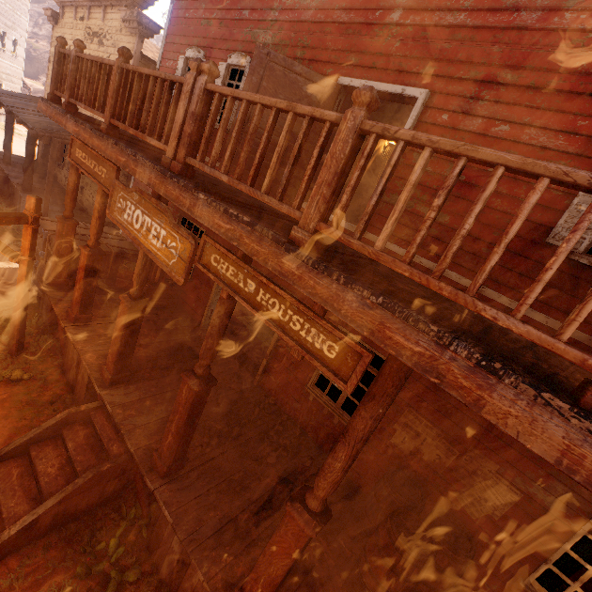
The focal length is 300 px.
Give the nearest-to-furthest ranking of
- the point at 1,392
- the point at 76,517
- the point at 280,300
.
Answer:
the point at 280,300, the point at 76,517, the point at 1,392

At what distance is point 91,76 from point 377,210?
500cm

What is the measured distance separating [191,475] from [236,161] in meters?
5.47

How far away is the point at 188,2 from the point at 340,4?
217 inches

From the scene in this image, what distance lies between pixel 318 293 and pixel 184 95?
2.70m

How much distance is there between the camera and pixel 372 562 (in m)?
3.88

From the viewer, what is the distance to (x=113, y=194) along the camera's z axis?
395 centimetres

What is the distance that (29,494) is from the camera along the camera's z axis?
3.99m

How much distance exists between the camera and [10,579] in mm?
3433

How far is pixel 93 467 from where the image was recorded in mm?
4041

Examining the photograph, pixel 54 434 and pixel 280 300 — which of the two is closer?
pixel 280 300

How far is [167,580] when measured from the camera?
3.90 meters

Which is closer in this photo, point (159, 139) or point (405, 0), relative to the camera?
point (159, 139)

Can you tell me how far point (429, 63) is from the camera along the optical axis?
4.66 m

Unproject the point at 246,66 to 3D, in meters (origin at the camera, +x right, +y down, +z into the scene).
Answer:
(-1.13, -5.27, 6.93)

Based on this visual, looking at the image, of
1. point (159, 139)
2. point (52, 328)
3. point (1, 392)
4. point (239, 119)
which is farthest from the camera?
point (52, 328)

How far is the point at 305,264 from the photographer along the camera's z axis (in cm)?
210

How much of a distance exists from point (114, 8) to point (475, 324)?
15.8 metres

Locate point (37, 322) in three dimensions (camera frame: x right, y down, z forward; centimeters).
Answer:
(-598, 62, 692)

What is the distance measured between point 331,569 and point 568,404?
4.26 meters

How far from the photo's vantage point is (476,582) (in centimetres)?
434

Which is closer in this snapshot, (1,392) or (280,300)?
(280,300)

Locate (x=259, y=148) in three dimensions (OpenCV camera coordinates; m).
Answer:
(-0.31, -1.25, 2.57)
